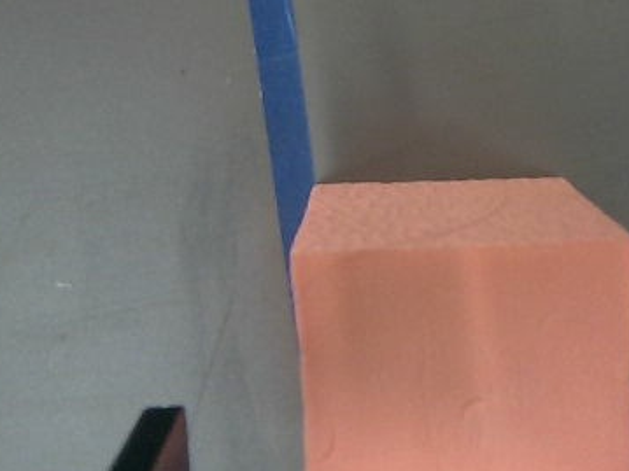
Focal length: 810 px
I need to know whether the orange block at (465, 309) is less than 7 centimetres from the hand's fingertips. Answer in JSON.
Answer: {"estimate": true}
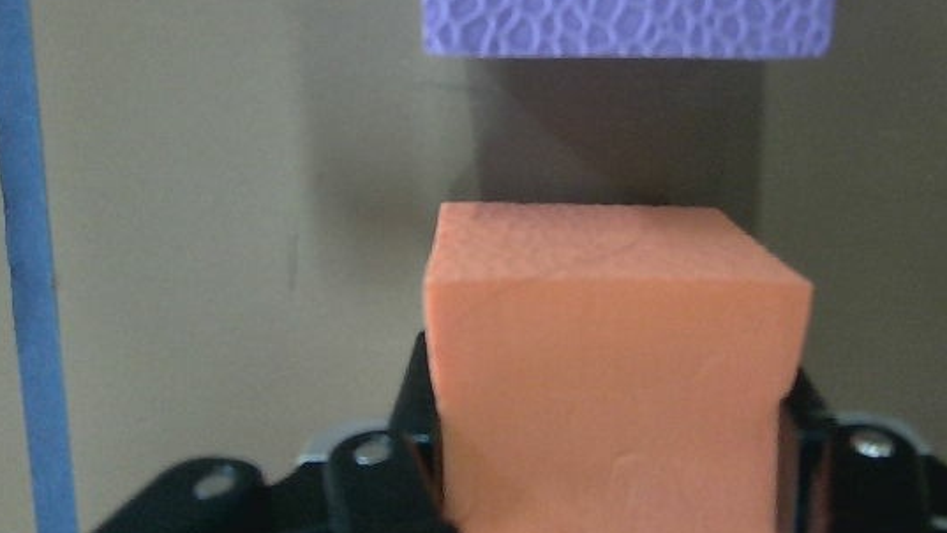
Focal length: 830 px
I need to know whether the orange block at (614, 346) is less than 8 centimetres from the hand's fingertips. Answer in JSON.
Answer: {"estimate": true}
